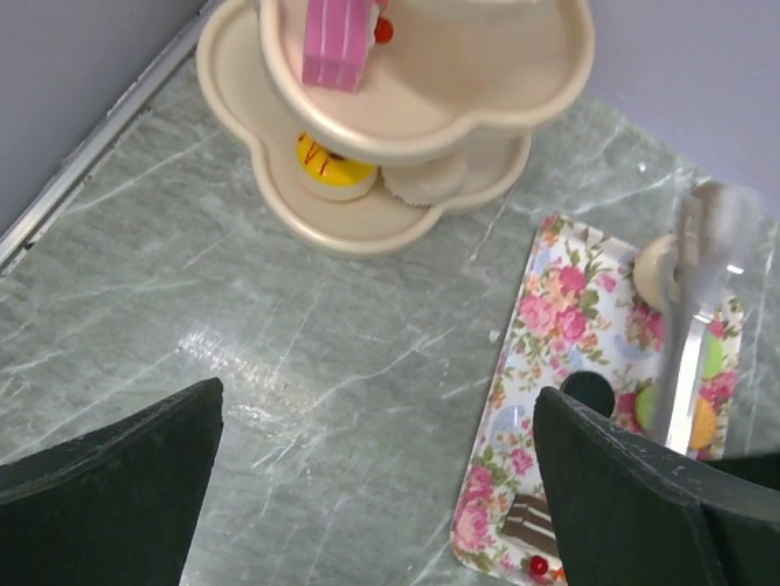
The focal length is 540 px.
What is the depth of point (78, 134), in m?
0.42
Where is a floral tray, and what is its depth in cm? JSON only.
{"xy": [580, 318], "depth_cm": 46.0}
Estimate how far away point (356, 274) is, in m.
0.43
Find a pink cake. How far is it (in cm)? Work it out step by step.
Position in the image: (337, 23)
Edges: (304, 41), (368, 46)
Span in pixels = √((368 - 304)² + (46 - 41)²) = 64 px
True span ≈ 3.4 cm
Depth = focal length × true span / span in pixels = 540 × 3.4 / 64 = 28.7 cm
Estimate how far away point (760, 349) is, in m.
0.50
